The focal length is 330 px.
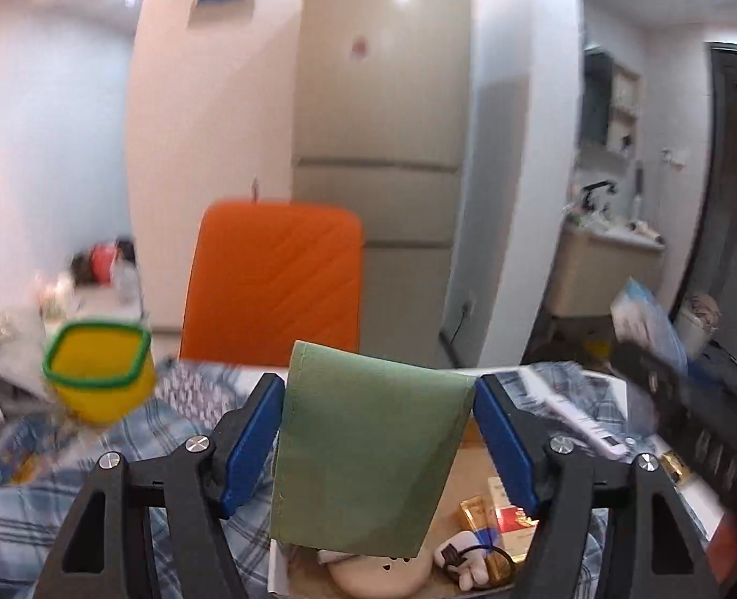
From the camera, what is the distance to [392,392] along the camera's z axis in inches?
4.73

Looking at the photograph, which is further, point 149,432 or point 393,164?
point 393,164

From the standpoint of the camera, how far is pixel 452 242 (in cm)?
103.0

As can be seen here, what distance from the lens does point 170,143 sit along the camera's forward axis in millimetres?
1191

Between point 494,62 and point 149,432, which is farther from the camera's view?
point 494,62

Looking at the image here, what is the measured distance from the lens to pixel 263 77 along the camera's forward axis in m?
1.123

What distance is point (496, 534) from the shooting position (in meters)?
0.197

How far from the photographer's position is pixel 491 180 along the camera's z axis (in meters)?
1.238

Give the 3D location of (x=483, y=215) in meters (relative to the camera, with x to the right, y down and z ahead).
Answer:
(0.493, -0.360, 1.322)

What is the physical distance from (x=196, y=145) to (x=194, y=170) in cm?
11.8

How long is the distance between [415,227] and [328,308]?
21.26 inches

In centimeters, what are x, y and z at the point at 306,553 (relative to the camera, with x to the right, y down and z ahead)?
(-5.2, 21.0, 20.8)

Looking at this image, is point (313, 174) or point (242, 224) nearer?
point (242, 224)

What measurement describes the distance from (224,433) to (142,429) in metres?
0.281

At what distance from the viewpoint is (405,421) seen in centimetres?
11.8

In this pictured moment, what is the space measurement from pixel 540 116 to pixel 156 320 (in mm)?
2102

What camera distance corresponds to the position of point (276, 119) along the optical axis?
1.223 meters
